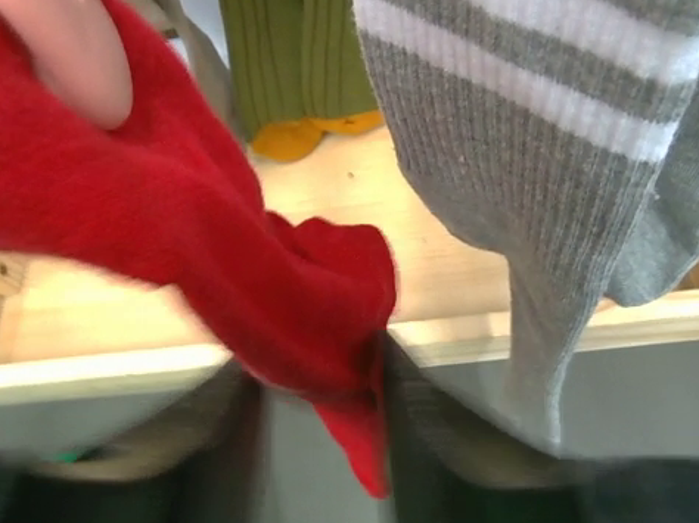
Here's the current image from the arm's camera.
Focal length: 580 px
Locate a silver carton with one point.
not in this picture
the red sock at (161,232) vs pixel (590,385), which is further away
pixel (590,385)
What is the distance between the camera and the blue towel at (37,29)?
no blue towel visible
